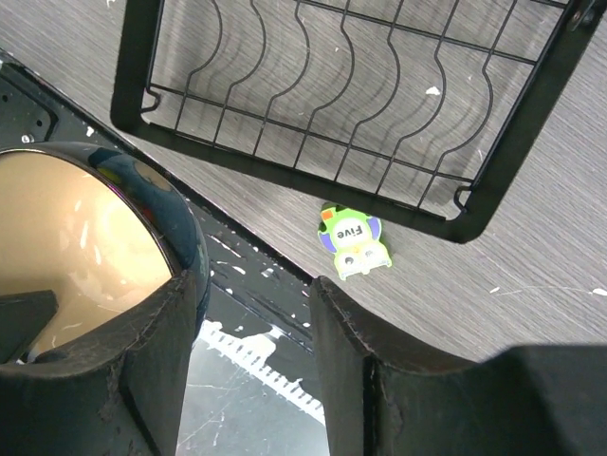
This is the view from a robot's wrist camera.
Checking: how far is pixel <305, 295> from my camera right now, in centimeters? 41.1 centimeters
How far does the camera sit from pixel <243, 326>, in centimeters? 42.8 centimeters
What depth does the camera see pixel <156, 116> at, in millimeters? 364 millimeters
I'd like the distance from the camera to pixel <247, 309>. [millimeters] 420 millimeters
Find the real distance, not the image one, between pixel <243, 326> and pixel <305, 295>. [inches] 3.0 inches
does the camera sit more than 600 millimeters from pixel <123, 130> nope
